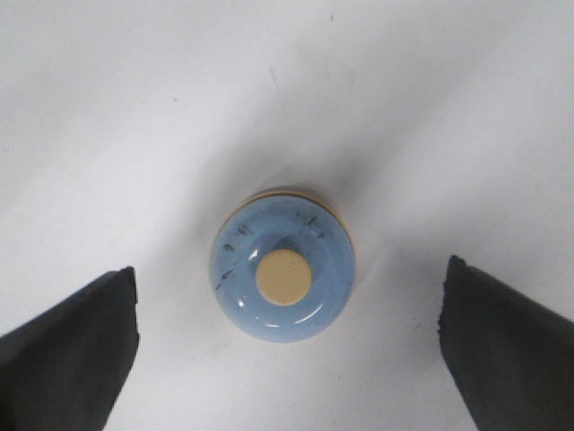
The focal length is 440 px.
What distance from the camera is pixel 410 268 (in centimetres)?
19.7

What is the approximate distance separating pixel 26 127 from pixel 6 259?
5.9cm

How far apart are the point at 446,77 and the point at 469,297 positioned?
5.24 inches

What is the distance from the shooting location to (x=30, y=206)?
0.20 meters

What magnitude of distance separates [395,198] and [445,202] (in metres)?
0.02

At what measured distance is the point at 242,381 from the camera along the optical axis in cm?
19.7

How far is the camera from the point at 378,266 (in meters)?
0.20

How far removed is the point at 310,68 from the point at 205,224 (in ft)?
0.28

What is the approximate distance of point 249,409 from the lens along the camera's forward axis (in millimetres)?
197

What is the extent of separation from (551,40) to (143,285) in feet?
0.70

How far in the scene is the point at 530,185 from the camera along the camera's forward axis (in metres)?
0.20

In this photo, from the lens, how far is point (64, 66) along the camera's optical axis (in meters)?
0.20

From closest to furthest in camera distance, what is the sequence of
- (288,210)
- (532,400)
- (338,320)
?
1. (532,400)
2. (288,210)
3. (338,320)

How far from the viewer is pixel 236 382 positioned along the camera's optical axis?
0.646 feet

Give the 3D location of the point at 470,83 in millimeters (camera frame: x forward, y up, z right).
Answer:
(199, 50, 82)

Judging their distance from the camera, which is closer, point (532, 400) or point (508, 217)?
point (532, 400)

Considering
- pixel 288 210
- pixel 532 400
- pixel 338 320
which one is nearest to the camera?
pixel 532 400

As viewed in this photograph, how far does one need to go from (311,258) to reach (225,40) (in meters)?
0.11

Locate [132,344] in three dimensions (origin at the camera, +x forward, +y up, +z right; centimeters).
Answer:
(10.1, -3.4, -3.5)

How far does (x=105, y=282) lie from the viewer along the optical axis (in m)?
0.09

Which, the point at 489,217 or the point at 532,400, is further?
the point at 489,217

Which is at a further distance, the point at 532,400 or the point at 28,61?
the point at 28,61

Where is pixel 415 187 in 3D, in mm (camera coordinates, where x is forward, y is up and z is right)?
(198, 4, 57)
